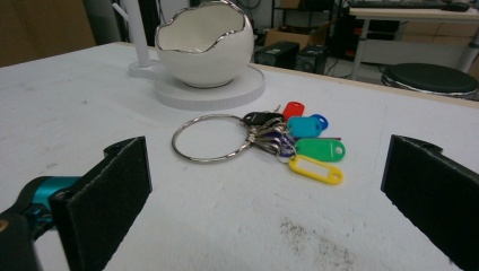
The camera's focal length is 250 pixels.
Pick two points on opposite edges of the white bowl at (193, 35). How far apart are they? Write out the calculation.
Physical size ≈ 12.4 cm
Edges: (160, 60), (252, 31)
Apparent size = √((252 - 160)² + (60 - 31)²) = 96 px
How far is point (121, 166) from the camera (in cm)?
7.3
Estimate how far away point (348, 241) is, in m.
0.155
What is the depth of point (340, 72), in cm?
214.5
